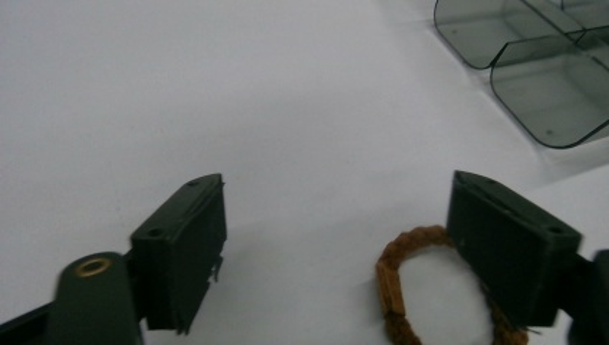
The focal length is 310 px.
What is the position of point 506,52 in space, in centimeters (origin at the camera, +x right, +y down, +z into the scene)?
(10.9, -6.4, 16.5)

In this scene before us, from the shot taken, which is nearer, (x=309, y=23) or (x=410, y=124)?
(x=410, y=124)

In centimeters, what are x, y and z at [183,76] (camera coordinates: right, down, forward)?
(-6.2, -4.9, 15.9)

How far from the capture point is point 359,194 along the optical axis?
0.434 feet

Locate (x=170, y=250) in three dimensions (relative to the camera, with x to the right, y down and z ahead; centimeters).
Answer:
(-2.7, 1.6, 6.2)

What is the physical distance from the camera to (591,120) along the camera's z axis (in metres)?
0.169

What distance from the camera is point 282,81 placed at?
6.50 inches

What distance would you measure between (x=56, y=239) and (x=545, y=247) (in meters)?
0.144

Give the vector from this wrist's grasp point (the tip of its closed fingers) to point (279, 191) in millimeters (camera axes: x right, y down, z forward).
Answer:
(-21, 2, 17)

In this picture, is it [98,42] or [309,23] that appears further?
[309,23]

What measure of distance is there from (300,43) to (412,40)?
0.073 m

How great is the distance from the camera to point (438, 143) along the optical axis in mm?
153

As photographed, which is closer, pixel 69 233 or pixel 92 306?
pixel 92 306

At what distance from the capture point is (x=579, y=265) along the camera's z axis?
6.2cm

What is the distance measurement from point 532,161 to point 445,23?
109mm

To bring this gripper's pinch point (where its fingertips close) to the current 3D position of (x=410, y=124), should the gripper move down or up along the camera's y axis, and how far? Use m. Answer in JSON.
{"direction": "up", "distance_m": 0.031}

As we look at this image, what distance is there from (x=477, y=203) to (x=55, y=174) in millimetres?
150

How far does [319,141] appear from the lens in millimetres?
146

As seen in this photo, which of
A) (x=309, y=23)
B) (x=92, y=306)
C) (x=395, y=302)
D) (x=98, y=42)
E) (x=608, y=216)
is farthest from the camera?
(x=309, y=23)

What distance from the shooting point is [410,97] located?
0.169m

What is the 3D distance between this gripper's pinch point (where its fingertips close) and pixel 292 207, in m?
0.022

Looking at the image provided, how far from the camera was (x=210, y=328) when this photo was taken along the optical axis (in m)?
0.100

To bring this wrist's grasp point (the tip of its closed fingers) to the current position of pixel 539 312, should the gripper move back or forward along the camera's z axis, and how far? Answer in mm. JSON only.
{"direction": "back", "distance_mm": 47}

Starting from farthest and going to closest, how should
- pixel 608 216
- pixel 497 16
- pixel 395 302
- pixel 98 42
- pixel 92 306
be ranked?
pixel 497 16
pixel 98 42
pixel 608 216
pixel 395 302
pixel 92 306

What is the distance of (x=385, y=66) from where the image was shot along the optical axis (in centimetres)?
18.1

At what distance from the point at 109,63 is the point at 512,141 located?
0.692 feet

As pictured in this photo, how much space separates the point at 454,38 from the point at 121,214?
0.212m
